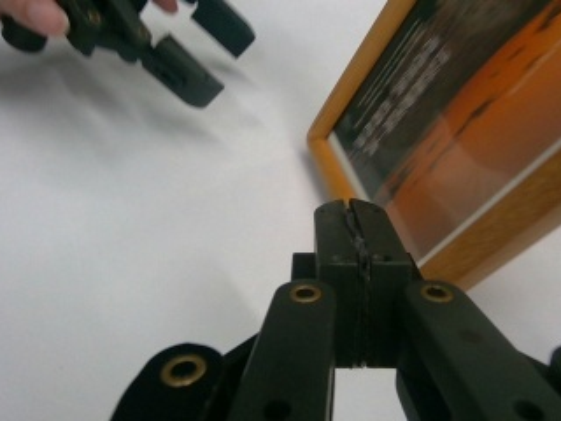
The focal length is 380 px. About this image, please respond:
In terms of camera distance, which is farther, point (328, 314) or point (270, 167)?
point (270, 167)

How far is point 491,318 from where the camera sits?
0.167m

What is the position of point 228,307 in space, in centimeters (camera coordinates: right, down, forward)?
(-2.3, 4.4, 17.4)

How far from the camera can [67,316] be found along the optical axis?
17.2 centimetres

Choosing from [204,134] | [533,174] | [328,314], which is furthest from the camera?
[204,134]

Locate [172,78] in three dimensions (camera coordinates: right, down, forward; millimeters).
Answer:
(-59, -73, 215)

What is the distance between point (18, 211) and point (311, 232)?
5.84 inches

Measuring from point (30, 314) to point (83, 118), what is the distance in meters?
0.125

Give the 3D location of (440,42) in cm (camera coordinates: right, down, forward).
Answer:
(6.5, -6.8, 14.9)

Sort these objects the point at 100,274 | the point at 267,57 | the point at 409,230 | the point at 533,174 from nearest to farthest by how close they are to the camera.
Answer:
the point at 533,174 < the point at 409,230 < the point at 100,274 < the point at 267,57

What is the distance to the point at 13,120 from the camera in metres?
0.242

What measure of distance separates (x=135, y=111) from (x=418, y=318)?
234 mm

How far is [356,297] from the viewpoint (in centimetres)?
7.4

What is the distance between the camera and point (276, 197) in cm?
21.1

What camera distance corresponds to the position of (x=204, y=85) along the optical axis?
21.6 cm

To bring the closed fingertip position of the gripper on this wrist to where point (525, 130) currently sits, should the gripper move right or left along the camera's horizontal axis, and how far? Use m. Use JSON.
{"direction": "right", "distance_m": 0.060}

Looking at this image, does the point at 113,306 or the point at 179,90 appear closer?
the point at 113,306

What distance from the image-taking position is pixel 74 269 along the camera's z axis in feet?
0.608

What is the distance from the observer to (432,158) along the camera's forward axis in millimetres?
150

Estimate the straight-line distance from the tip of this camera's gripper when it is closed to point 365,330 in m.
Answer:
0.041

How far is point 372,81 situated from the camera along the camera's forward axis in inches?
7.14

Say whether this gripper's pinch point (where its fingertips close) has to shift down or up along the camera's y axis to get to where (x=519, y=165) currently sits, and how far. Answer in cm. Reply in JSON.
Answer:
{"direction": "up", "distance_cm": 2.1}

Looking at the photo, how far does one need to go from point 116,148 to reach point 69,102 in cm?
5.5

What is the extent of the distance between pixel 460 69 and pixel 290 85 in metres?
0.146

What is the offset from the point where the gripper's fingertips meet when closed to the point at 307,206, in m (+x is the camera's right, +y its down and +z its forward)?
(-0.004, -0.009, 0.097)

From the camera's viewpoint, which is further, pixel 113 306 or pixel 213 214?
pixel 213 214

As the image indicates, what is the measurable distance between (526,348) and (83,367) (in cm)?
18.7
